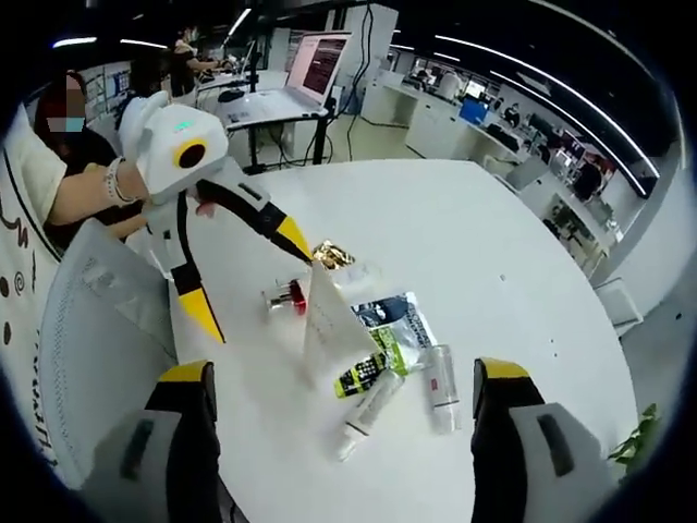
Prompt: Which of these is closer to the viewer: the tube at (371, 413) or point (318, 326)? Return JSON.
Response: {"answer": "point (318, 326)"}

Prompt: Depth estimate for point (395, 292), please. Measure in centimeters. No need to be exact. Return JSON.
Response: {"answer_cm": 35}

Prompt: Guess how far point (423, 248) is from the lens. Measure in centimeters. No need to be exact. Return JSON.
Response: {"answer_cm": 43}

